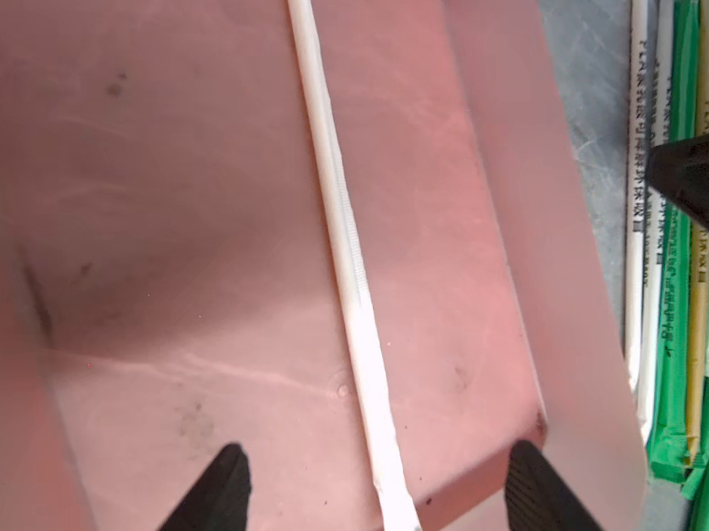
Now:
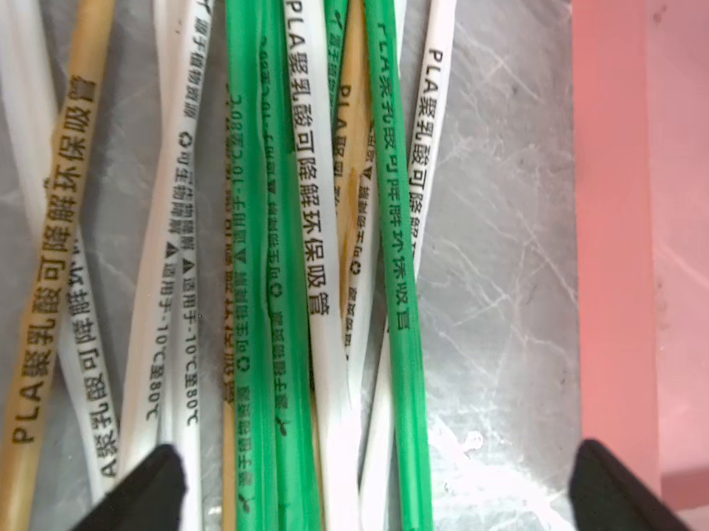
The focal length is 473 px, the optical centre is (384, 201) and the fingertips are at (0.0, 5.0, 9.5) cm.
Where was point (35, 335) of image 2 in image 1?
out of view
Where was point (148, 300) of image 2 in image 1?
out of view
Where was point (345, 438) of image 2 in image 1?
out of view
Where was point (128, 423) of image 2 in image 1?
out of view
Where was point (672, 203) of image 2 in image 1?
[195, 305]
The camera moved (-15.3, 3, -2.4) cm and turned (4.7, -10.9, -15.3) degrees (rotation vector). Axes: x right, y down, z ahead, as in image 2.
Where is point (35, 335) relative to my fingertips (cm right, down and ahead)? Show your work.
In image 1: out of view, so can't triangulate
Depth ≈ 12.3 cm
Right of the camera ≈ -9.1 cm
Down from the camera ≈ 3.3 cm
From the fingertips = (right, down, depth) − fingertips = (-9.1, 3.3, 12.3) − (0.0, 5.0, 9.5) = (-9.1, -1.7, 2.8) cm
Between the fingers? no
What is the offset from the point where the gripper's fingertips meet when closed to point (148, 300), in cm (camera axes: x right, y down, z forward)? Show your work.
In image 1: out of view, so can't triangulate
Depth ≈ 13.1 cm
Right of the camera = (x − centre x) × depth ÷ focal length = (148 − 384) × 13.1 ÷ 473 = -6.5 cm
Down from the camera = (y − centre y) × depth ÷ focal length = (300 − 201) × 13.1 ÷ 473 = 2.7 cm
From the fingertips = (right, down, depth) − fingertips = (-6.5, 2.7, 13.1) − (0.0, 5.0, 9.5) = (-6.5, -2.3, 3.6) cm
Between the fingers? no
